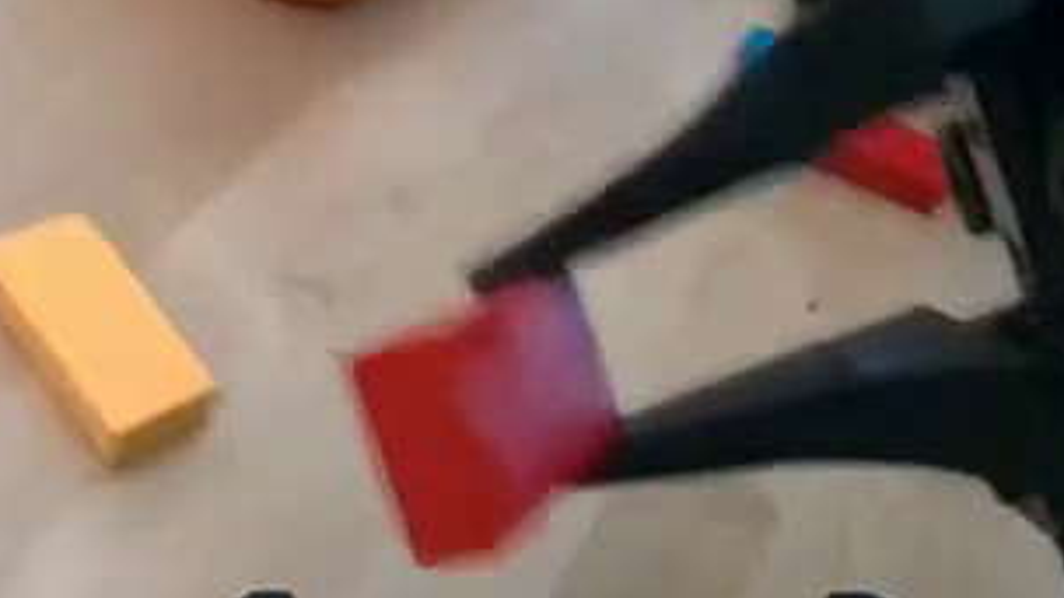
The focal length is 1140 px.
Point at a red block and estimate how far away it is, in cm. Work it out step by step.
Pixel: (488, 403)
Opposite edges: (456, 319), (531, 519)
Apparent size = √((531 − 456)² + (519 − 319)²) = 214 px
Actual size ≈ 2.9 cm
Distance from the camera = focal length × actual size ÷ apparent size = 1140 × 2.9 ÷ 214 = 15.4 cm
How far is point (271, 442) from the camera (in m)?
0.289
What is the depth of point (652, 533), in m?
0.319
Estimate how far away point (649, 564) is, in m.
0.313
